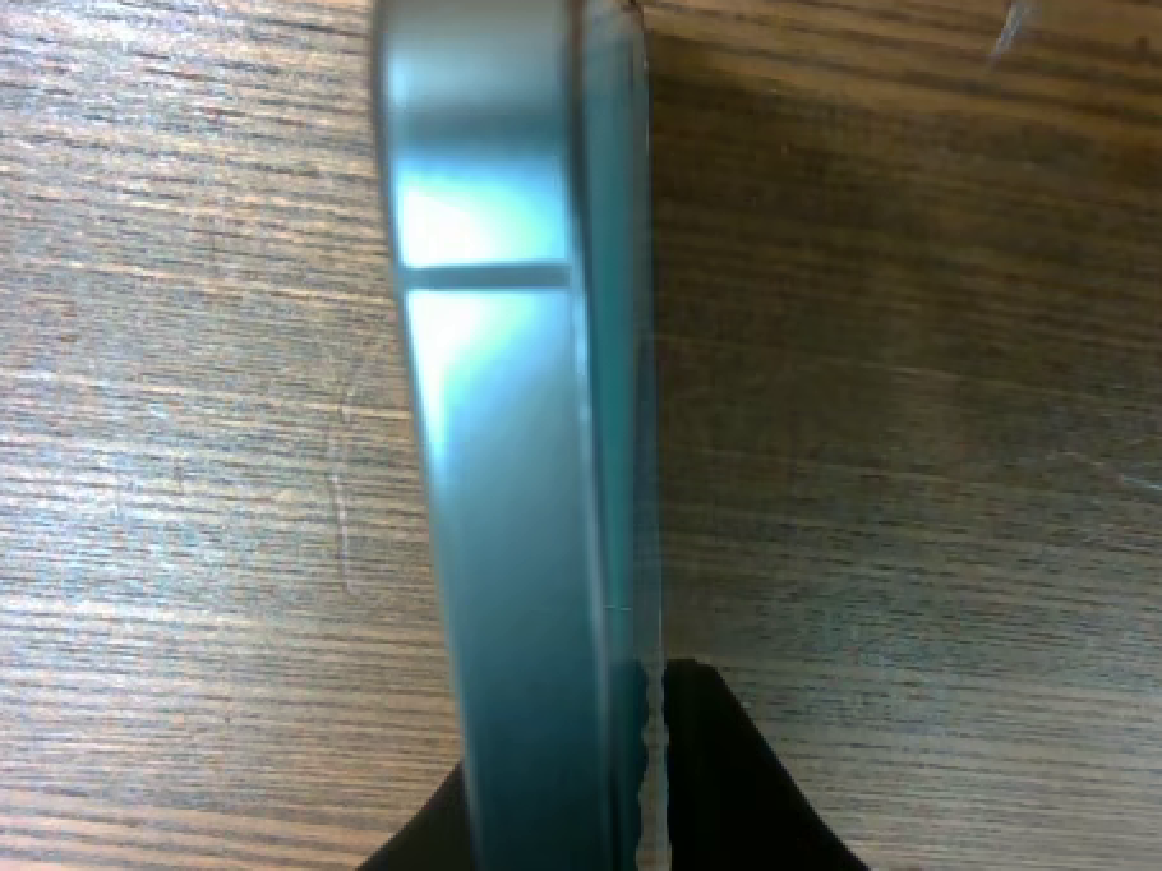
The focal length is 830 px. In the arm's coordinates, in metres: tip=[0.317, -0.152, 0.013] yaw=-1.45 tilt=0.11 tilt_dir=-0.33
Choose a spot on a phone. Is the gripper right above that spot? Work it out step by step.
Phone: pixel (512, 95)
Where the gripper would land: (620, 601)
Error right in the picture ≈ -0.008 m
Error up in the picture ≈ 0.064 m
Picture right, in the arm's axes = (cos(yaw), sin(yaw)) = (cos(-1.45), sin(-1.45)) = (0.121, -0.993)
Picture up, in the arm's axes = (-sin(yaw), cos(yaw)) = (0.993, 0.121)
Move = error right × picture right + error up × picture up = -0.008 × (0.121, -0.993) + 0.064 × (0.993, 0.121) = (0.063, 0.016) m
Target = tip + move = (0.317, -0.152) + (0.063, 0.016) = (0.380, -0.136) m
Distance to move = √(0.063² + 0.016²) = 0.065 m
Lined up (within 0.02 m)? 0.065 ≥ 0.02, so no
